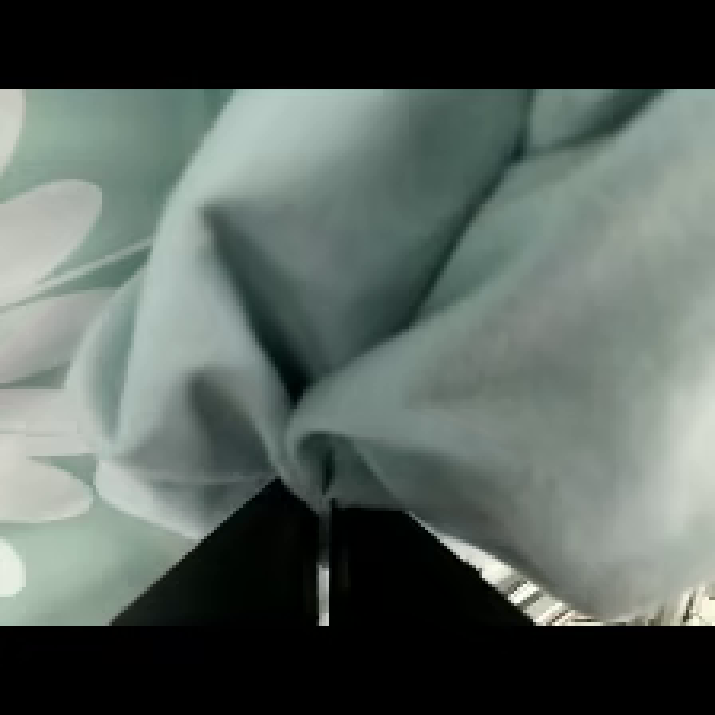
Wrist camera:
[request] what depth is pixel (27, 304) at
[reply] 12 cm.
[request] I want to know how far pixel (27, 304) is from pixel (39, 189).
[reply] ~2 cm
[request] What's the camera's distance to pixel (39, 451)?
[reply] 14 cm from the camera.
[request] What distance separates pixel (78, 601) from the camera?
[reply] Around 16 cm.
[request] camera to pixel (81, 314) distance pls
[reply] Roughly 13 cm from the viewpoint.
[request] How far into the scene is pixel (116, 215), counting from the camera?
[reply] The camera is 12 cm from pixel (116, 215).
